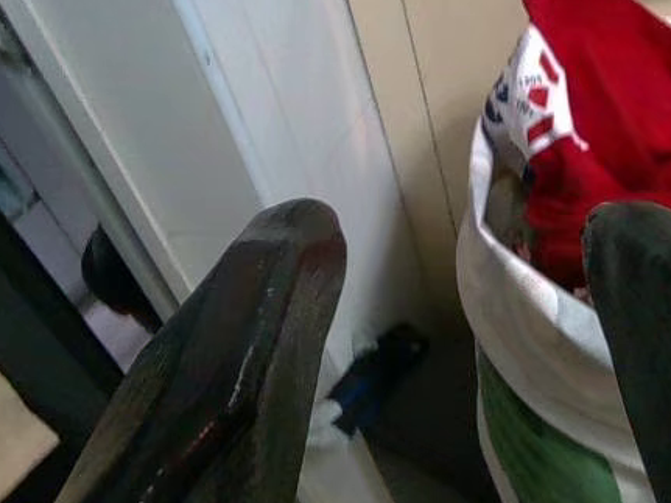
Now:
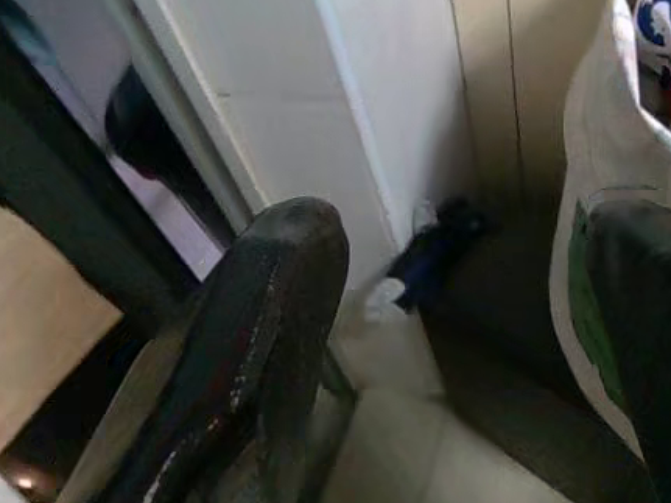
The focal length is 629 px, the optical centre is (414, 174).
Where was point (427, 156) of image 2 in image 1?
[366, 283]
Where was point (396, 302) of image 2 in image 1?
[334, 424]
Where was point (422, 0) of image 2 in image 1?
[352, 145]
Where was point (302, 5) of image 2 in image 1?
[230, 156]
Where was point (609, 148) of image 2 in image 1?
[471, 265]
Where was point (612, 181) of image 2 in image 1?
[477, 293]
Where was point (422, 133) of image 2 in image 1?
[359, 262]
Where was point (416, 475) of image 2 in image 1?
out of view
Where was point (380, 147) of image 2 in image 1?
hidden
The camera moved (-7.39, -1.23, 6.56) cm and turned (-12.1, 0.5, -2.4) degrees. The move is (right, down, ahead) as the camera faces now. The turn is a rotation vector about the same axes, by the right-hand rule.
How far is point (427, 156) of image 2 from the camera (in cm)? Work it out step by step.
Match in image 1: (366, 283)
Lens distortion: small
Corrected for the turn = (366, 283) rotated by (12.1, -0.5, 2.4) degrees = (359, 147)
Disparity in x = 359 - 427 = -68 px
Pixels from centre = 359 - 414 = -55 px
Depth = (focal length × move right - pixels from centre × move ahead) / disparity = (629 × (-7.39) - (-55) × 6.56) / (-68) = (-4648.31 - (-360.8)) / (-68) = -4287.51 / (-68) = 63.1 cm
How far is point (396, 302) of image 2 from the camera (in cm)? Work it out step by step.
Match in image 1: (334, 424)
Lens distortion: small
Corrected for the turn = (334, 424) rotated by (12.1, -0.5, 2.4) degrees = (326, 277)
Disparity in x = 326 - 396 = -70 px
Pixels from centre = 326 - 414 = -88 px
Depth = (focal length × move right - pixels from centre × move ahead) / disparity = (629 × (-7.39) - (-88) × 6.56) / (-70) = (-4648.31 - (-577.28)) / (-70) = -4071.03 / (-70) = 58.2 cm
